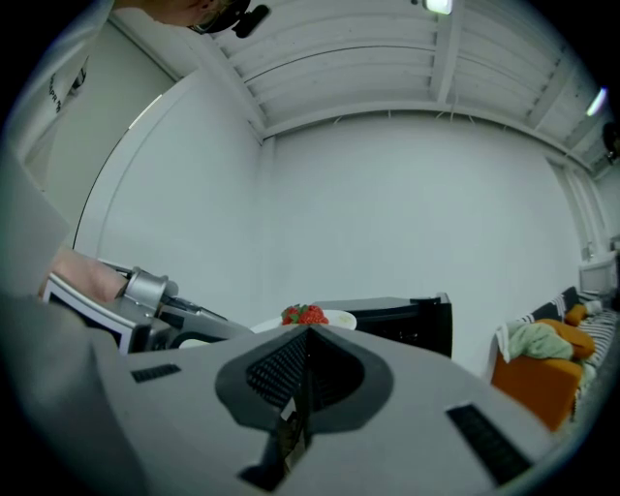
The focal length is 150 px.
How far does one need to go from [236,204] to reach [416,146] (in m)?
1.673

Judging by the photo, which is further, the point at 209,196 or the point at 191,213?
the point at 209,196

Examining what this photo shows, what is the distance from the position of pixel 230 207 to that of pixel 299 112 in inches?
51.72

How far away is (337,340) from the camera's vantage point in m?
0.080

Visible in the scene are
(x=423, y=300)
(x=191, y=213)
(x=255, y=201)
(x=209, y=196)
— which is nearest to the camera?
(x=423, y=300)

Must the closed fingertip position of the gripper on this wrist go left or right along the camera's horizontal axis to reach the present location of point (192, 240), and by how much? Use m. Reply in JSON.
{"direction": "left", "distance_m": 0.661}

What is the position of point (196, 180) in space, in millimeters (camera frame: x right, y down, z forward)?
(-700, -412, 715)

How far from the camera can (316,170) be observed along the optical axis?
1210mm

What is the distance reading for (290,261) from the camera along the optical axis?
1.088 metres

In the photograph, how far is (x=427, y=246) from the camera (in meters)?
0.865

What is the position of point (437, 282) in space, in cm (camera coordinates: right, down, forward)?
(86.3, 23.5, 80.1)

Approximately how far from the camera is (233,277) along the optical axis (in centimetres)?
96.8

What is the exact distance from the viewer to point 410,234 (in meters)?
0.914

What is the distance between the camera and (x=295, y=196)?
3.941 ft

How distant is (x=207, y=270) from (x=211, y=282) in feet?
0.250

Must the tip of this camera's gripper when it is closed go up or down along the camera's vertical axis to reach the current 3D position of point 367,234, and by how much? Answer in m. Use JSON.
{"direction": "up", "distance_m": 0.145}

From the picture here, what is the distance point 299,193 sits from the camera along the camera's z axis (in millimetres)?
1199

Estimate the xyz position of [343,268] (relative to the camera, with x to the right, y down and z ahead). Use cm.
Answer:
(22.5, 14.4, 98.5)

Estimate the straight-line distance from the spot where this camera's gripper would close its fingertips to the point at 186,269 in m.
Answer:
0.851

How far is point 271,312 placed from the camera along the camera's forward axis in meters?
1.029

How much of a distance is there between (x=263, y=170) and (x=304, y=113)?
79.6cm

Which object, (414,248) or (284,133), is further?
(284,133)

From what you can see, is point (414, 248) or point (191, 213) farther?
point (414, 248)

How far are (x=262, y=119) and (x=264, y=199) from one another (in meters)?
0.985

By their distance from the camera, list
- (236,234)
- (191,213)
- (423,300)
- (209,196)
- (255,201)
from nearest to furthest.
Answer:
(423,300) < (191,213) < (209,196) < (236,234) < (255,201)

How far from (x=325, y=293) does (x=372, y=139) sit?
4.775 ft

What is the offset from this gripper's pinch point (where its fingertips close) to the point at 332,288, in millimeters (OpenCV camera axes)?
(158, 222, 867)
